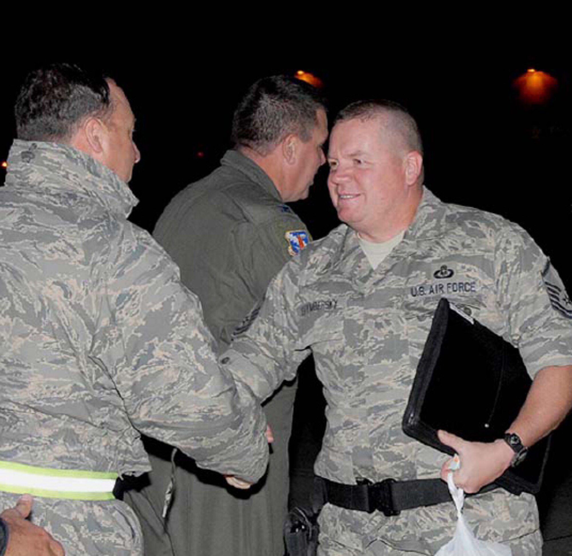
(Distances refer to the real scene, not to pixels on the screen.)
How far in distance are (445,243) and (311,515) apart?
3.37 feet

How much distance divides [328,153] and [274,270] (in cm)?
63

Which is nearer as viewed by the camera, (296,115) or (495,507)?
(495,507)

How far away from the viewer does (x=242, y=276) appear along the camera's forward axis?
158 inches

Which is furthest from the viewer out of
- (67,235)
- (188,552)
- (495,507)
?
(188,552)

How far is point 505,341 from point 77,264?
4.53 feet

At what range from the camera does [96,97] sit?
2.77 metres

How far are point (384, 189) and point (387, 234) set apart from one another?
0.17 meters

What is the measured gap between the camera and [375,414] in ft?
10.3

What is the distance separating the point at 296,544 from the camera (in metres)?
3.29

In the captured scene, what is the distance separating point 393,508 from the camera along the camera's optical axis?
306 cm

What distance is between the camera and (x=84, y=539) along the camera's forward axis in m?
2.57

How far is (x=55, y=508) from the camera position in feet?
8.35

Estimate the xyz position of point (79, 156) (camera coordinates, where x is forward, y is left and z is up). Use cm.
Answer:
(268, 56, 33)

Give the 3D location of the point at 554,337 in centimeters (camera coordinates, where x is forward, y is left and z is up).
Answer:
(301, -83, -18)

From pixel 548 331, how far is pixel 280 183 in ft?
5.45

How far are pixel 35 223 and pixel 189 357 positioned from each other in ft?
1.73

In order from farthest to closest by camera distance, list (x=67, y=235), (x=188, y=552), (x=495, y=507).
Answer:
(x=188, y=552), (x=495, y=507), (x=67, y=235)

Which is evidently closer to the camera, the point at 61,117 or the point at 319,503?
the point at 61,117

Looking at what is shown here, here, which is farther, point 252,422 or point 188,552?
point 188,552

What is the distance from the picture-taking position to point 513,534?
9.92ft

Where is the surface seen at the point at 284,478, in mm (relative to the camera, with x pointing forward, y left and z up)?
(4133, 4, -843)

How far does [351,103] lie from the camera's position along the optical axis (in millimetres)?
3400
